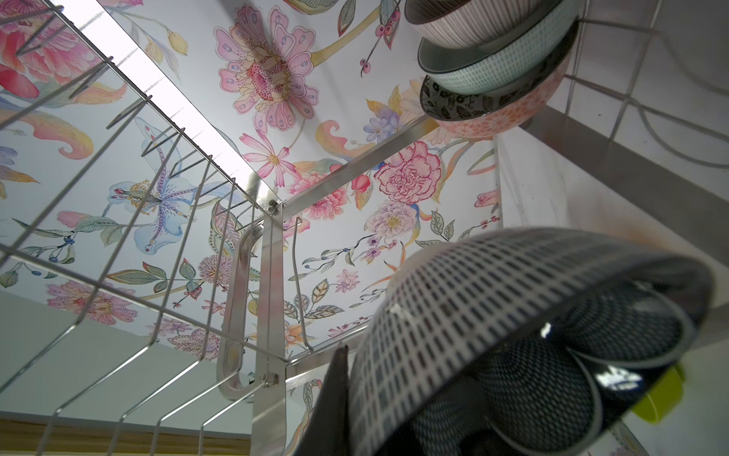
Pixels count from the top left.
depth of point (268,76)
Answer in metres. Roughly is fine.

0.37 metres

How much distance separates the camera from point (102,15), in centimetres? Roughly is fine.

20 centimetres

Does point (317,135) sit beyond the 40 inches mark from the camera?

no

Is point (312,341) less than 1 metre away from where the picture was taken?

yes

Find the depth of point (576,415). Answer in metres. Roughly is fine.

0.10 metres

